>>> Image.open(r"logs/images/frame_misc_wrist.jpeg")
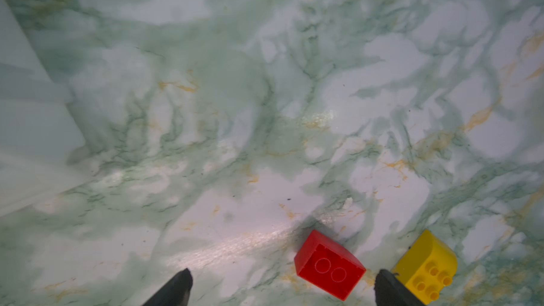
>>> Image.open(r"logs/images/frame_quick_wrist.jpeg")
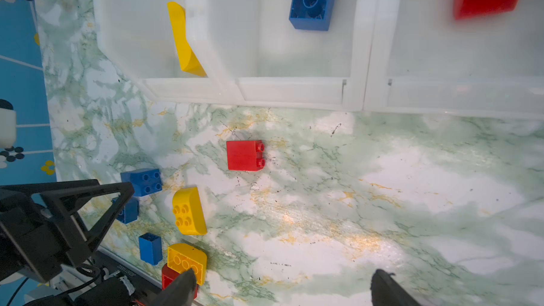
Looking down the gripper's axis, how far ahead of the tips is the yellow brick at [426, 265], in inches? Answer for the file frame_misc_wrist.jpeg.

2 inches.

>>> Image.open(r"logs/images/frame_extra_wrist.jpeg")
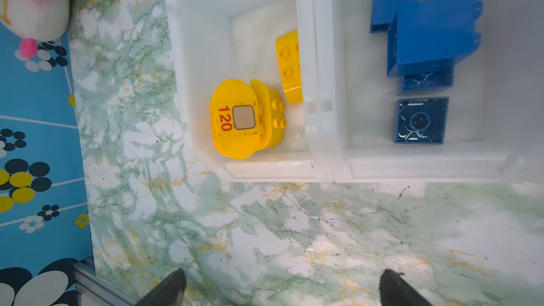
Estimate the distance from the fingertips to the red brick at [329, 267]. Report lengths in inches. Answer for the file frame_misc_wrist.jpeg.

3 inches.

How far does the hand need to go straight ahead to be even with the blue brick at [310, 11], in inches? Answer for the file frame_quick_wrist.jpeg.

6 inches.

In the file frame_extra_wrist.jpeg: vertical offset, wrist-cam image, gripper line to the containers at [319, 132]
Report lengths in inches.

Up 2 inches.

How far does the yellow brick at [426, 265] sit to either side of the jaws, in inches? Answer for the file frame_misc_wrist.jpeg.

Right 5 inches.

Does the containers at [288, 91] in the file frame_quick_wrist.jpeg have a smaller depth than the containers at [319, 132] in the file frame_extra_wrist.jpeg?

No.

